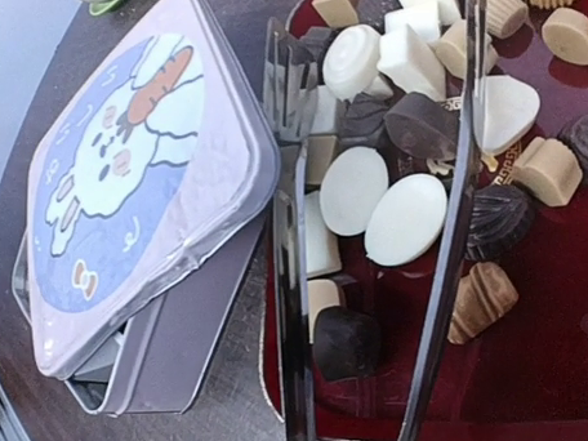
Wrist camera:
Operator: what depth is pixel (313, 17) at
Give it in inches. Number only.
Robot: 9.3
Operator: what depth is pixel (506, 399) at
Give it in inches. Number only.
Robot: 5.4
Operator: what depth is pixel (206, 84) at
Give it in inches. Number only.
Robot: 7.2
Operator: what depth is pixel (475, 72) at
Give it in inches. Number only.
Robot: 5.1
Operator: what depth is pixel (96, 40) at
Give it in inches. Number only.
Robot: 19.3
Operator: what depth is pixel (448, 428) at
Give it in inches. Number only.
Robot: 5.5
